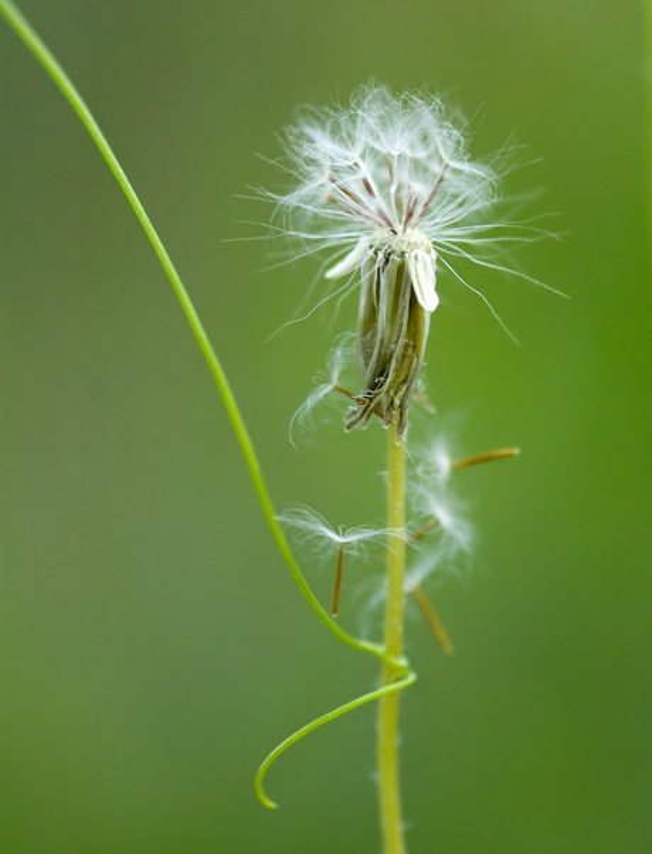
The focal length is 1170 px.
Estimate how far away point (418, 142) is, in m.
0.069
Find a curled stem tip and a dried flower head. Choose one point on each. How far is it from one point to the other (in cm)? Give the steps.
Curled stem tip: at (325, 720), depth ≈ 6.2 cm
Dried flower head: at (387, 224), depth ≈ 6.3 cm
Difference in the image plane ≈ 2.7 cm
Depth difference = 6.3 - 6.2 = 0.1 cm
Straight-line distance = sqrt(difference in the image plane^2 + depth difference^2) = sqrt(2.7^2 + 0.1^2) = 2.7 cm
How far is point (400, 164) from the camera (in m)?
0.068
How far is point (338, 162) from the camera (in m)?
0.068
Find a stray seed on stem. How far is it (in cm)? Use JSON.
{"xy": [486, 458], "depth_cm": 6.6}
